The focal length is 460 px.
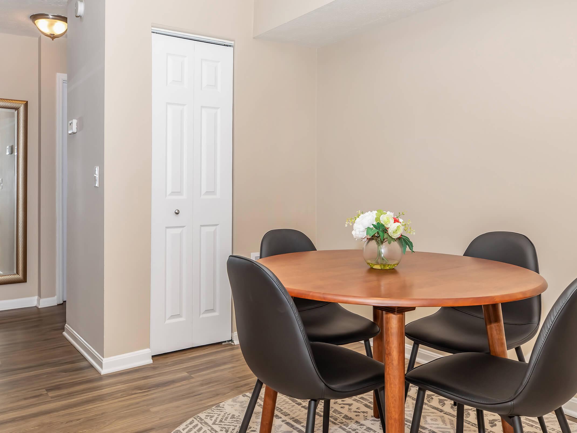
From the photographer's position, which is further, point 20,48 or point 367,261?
point 20,48

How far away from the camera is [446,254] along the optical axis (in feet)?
7.72

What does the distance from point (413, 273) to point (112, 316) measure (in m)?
1.94

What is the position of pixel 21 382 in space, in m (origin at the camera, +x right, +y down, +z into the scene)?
(-1.55, 0.96, 2.68)

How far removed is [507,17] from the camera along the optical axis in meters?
2.58

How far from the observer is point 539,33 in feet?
8.01

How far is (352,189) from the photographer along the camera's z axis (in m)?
3.55

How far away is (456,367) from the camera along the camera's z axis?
1632 millimetres

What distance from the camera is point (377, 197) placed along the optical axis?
11.0ft

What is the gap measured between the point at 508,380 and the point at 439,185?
164 centimetres

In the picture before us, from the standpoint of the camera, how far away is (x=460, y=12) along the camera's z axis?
2.80 m

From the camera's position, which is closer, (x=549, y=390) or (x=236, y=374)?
(x=549, y=390)

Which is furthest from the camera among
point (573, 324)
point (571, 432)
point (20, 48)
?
point (20, 48)

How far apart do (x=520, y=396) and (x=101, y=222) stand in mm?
2418

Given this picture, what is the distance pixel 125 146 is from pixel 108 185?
0.27 meters

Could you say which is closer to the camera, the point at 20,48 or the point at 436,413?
the point at 436,413

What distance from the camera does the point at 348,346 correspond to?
338 cm

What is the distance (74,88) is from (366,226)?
8.18 ft

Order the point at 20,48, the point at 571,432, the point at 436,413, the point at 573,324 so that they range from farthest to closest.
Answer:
1. the point at 20,48
2. the point at 436,413
3. the point at 571,432
4. the point at 573,324

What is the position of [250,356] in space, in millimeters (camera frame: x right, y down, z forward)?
(-134, 490, 1621)

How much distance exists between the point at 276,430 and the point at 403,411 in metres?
0.83

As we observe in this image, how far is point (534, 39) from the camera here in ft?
8.09

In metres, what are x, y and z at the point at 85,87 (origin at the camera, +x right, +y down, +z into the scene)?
(-1.36, -0.86, 3.09)
